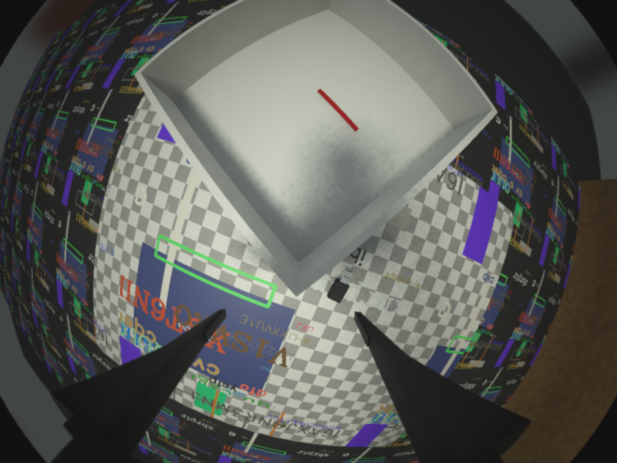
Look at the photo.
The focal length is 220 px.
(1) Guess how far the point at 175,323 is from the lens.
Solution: ~20.3 cm
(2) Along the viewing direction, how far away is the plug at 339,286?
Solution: ~19.4 cm
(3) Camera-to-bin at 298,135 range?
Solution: ~19.3 cm
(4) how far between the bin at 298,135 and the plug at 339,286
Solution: ~14.7 cm
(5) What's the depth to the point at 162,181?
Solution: ~19.3 cm
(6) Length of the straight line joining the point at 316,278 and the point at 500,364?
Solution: ~42.2 cm
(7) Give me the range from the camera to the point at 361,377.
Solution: ~21.5 cm
